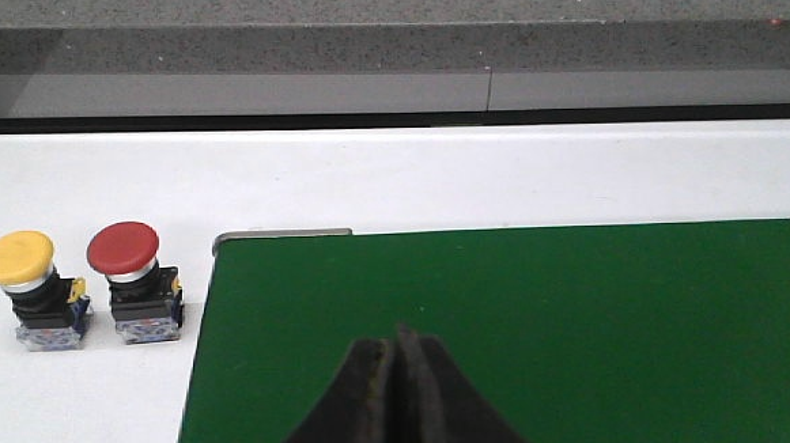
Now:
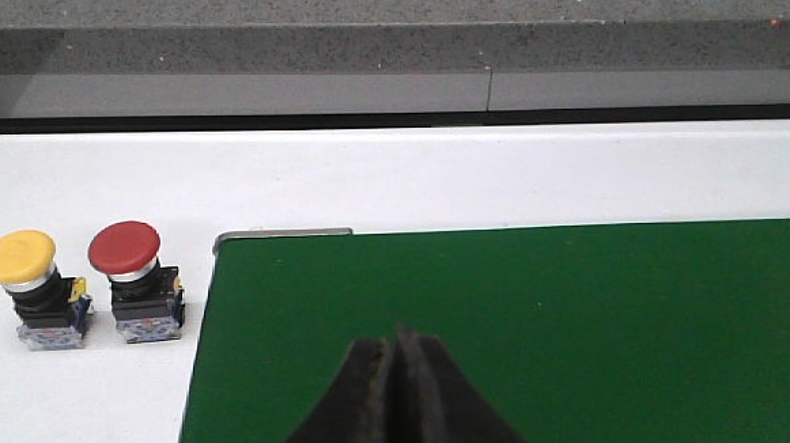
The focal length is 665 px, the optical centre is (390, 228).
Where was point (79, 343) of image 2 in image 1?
[78, 343]
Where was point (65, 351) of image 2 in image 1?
[64, 351]
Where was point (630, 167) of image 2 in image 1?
[630, 167]
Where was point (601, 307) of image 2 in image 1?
[602, 308]
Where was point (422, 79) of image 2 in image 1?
[421, 79]
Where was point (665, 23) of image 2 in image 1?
[665, 23]
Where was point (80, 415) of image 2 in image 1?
[79, 416]
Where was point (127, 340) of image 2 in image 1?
[126, 341]
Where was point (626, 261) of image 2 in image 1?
[626, 261]
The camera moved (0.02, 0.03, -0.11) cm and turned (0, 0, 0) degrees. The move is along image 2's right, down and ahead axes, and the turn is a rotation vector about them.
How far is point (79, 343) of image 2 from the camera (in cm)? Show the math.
Same point in image 1: (78, 343)
Lens distortion: small
With the camera's turn undone = (78, 343) rotated by (0, 0, 0) degrees = (78, 343)
Disparity in x = 78 - 79 = -1 px, too small to triangulate
Depth ~ 41.2 cm
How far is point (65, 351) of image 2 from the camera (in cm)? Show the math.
Same point in image 1: (64, 351)
Lens distortion: small
With the camera's turn undone = (64, 351) rotated by (0, 0, 0) degrees = (64, 351)
Disparity in x = 64 - 65 = -1 px, too small to triangulate
Depth ~ 41.4 cm
